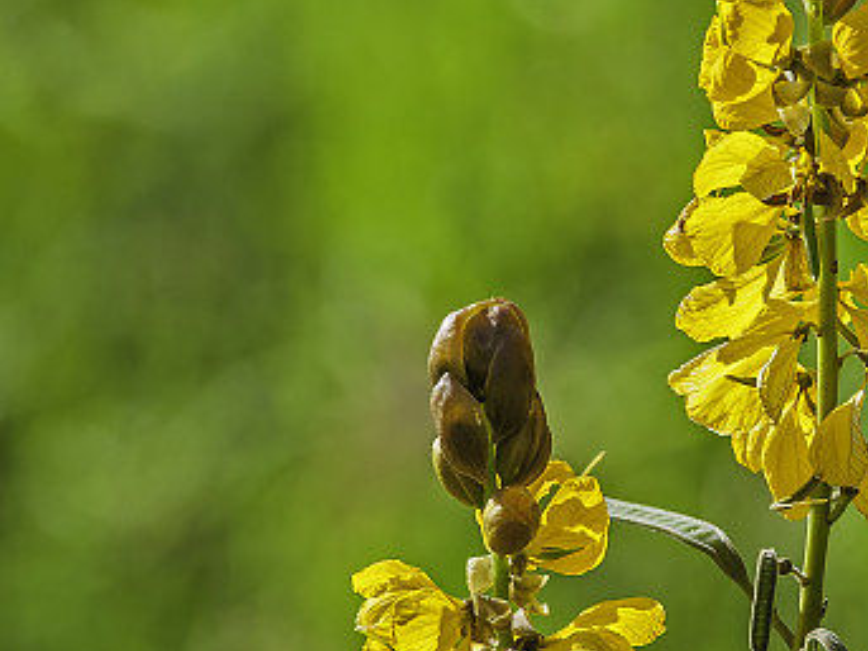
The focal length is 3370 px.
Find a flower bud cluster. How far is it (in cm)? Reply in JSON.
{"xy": [489, 416], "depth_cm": 67.1}
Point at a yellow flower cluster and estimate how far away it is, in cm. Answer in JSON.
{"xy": [762, 244], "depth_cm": 70.3}
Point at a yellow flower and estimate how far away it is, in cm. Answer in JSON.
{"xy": [745, 49], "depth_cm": 69.2}
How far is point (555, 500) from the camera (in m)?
0.684
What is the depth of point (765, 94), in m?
0.699
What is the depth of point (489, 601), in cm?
67.5
